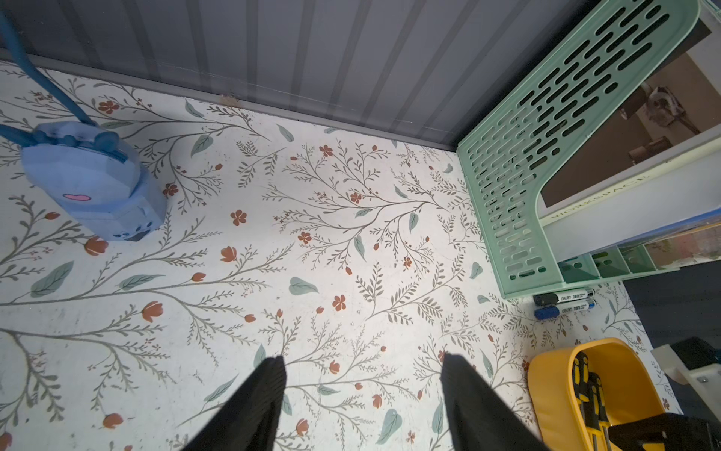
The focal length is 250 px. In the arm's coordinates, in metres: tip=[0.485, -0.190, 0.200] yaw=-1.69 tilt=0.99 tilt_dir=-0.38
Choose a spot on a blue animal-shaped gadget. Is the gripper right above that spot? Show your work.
Blue animal-shaped gadget: pixel (79, 160)
Going straight down, the gripper lands at: (292, 366)
Offset right in the image: about -0.157 m
Offset up in the image: about 0.106 m
Image right, in the arm's axes = (cos(yaw), sin(yaw)) = (cos(-1.69), sin(-1.69)) = (-0.119, -0.993)
Image up, in the arm's axes = (-sin(yaw), cos(yaw)) = (0.993, -0.119)
Move = offset right * image right + offset up * image up = -0.157 * (-0.119, -0.993) + 0.106 * (0.993, -0.119) = (0.124, 0.143) m
Goal = tip + move = (0.485, -0.190) + (0.124, 0.143) = (0.609, -0.047) m
Length of the move = sqrt(0.124^2 + 0.143^2) = 0.189 m
Lined up (within 0.02 m)? 0.189 >= 0.02, so no
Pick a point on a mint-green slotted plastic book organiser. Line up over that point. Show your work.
Mint-green slotted plastic book organiser: pixel (527, 138)
Going straight down, the gripper lands at: (292, 366)
Offset right in the image: about 0.262 m
Offset up in the image: about 0.253 m
Image right, in the arm's axes = (cos(yaw), sin(yaw)) = (cos(-1.69), sin(-1.69)) = (-0.119, -0.993)
Image up, in the arm's axes = (-sin(yaw), cos(yaw)) = (0.993, -0.119)
Move = offset right * image right + offset up * image up = 0.262 * (-0.119, -0.993) + 0.253 * (0.993, -0.119) = (0.220, -0.290) m
Goal = tip + move = (0.485, -0.190) + (0.220, -0.290) = (0.705, -0.480) m
Length of the move = sqrt(0.220^2 + (-0.290)^2) = 0.364 m
Lined up before the move (within 0.02 m)? 0.364 >= 0.02, so no
